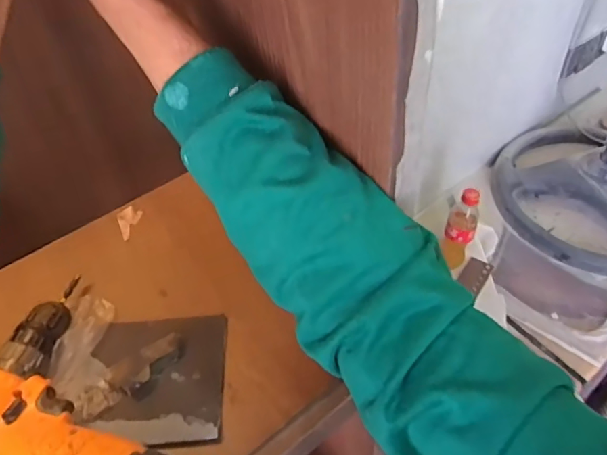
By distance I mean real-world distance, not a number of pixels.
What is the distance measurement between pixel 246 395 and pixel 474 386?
259mm

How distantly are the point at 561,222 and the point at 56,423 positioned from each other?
3.140 feet

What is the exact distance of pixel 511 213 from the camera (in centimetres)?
103.6

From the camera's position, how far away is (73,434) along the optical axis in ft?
1.297

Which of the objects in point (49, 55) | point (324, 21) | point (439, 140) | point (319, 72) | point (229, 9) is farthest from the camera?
point (439, 140)

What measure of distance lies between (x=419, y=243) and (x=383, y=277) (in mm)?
34

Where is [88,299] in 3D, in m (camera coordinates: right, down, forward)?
(-0.211, 0.068, 0.512)

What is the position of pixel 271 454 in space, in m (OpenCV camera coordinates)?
(-0.025, 0.179, 0.425)

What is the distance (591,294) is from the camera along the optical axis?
0.931 meters

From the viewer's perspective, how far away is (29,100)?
1.472 ft

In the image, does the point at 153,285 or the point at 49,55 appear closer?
the point at 49,55

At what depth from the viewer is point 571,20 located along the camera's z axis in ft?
3.344

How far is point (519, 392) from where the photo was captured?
233 millimetres

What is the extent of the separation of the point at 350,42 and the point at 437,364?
0.161 m

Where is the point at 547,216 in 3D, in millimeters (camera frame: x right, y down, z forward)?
(503, -26, 1044)

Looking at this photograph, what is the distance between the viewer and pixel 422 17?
21.3cm

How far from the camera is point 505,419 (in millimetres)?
225

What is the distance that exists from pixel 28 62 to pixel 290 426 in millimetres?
381

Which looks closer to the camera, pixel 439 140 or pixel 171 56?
pixel 171 56

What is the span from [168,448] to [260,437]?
7.2 centimetres

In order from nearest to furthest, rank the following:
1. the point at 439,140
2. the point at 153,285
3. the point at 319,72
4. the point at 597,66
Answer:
1. the point at 319,72
2. the point at 153,285
3. the point at 439,140
4. the point at 597,66

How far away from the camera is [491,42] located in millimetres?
930
